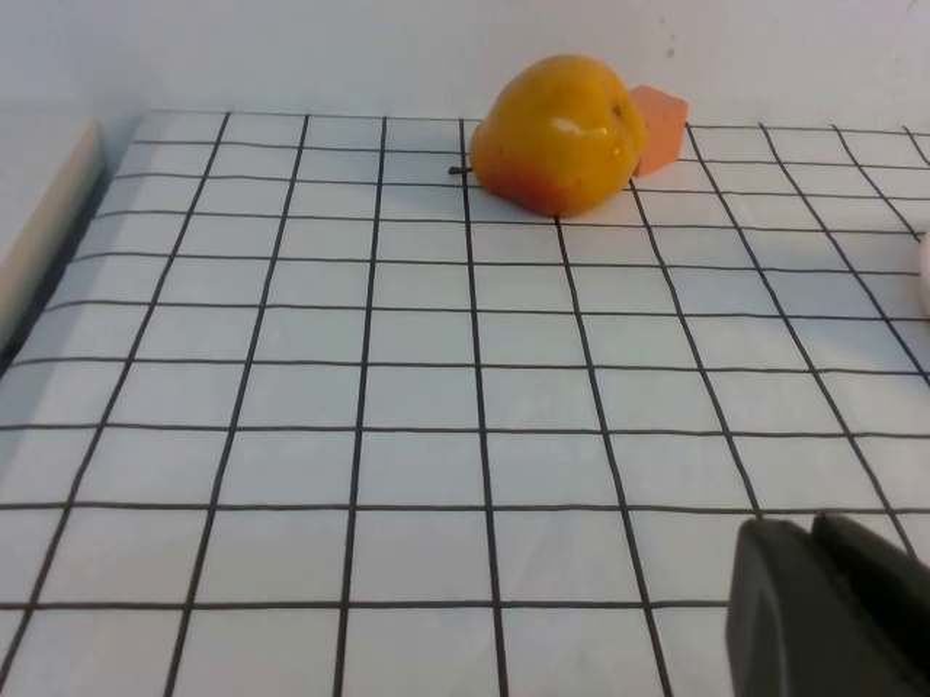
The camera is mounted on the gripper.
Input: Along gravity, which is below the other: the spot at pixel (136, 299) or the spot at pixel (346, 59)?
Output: spot at pixel (136, 299)
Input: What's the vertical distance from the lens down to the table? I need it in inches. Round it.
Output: 10
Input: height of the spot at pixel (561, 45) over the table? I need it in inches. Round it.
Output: 2
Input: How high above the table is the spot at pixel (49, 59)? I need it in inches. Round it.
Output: 1
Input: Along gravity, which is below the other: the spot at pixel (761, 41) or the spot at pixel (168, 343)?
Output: spot at pixel (168, 343)
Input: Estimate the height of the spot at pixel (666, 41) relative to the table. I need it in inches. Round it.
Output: 2
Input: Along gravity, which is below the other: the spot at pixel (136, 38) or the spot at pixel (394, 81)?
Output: spot at pixel (394, 81)
